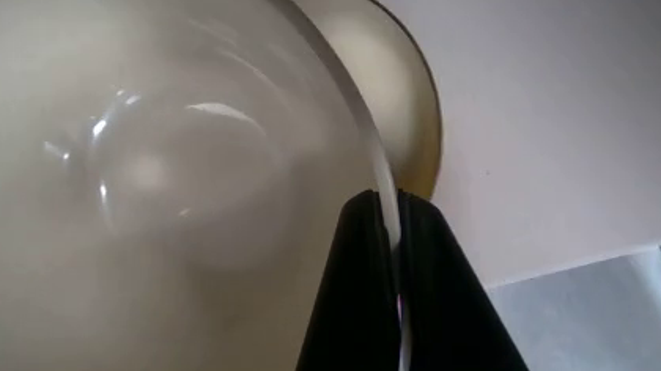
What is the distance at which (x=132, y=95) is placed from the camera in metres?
0.19

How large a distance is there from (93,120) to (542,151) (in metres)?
0.17

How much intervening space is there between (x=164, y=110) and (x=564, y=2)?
161 mm

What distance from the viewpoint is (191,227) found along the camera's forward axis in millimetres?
190

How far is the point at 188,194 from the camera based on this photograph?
19.0cm

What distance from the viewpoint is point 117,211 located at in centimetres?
19.4

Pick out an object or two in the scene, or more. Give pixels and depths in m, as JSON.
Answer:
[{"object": "bowl", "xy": [118, 208], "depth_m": 0.194}]

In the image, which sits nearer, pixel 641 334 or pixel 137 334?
pixel 137 334

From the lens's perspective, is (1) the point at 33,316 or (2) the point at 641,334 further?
(2) the point at 641,334

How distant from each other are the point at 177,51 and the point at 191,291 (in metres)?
0.08

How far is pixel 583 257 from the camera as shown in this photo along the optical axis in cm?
19.8

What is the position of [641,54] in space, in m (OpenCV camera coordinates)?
(0.121, -0.051, 0.198)

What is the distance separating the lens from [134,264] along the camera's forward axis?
0.626ft

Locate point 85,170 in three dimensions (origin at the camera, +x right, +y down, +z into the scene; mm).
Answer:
(-89, -5, 192)

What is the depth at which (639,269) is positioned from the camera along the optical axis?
0.56 m

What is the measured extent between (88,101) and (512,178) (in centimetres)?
16.4

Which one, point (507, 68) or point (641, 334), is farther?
point (641, 334)

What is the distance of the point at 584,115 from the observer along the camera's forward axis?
0.666 feet
